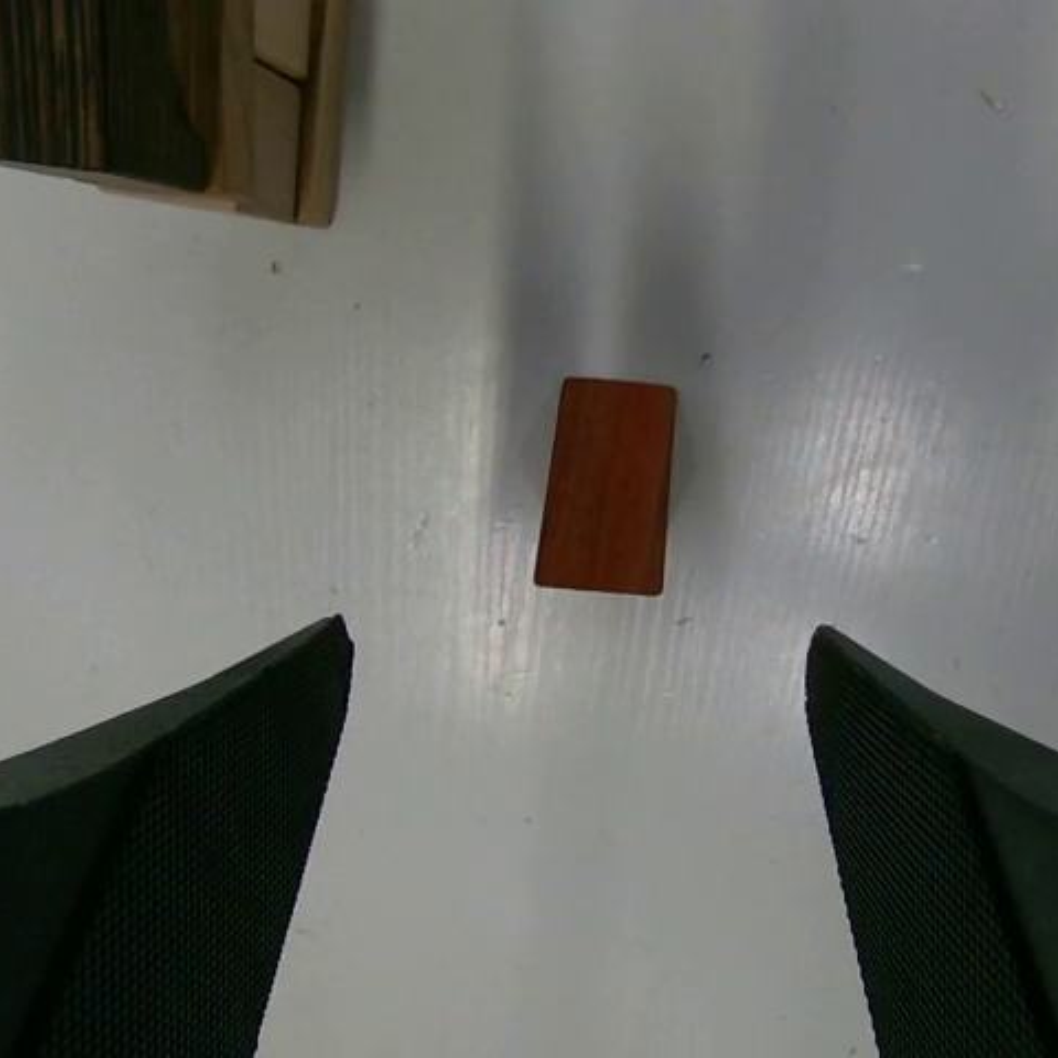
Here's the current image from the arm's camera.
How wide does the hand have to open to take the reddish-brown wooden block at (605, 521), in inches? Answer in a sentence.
In reality, the reddish-brown wooden block at (605, 521) is 1.1 in wide.
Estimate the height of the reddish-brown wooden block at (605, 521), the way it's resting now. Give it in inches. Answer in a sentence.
The reddish-brown wooden block at (605, 521) stands 1.7 in high.
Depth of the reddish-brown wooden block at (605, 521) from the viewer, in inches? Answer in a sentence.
The estimated depth of the reddish-brown wooden block at (605, 521) from the camera is 7.8 in.
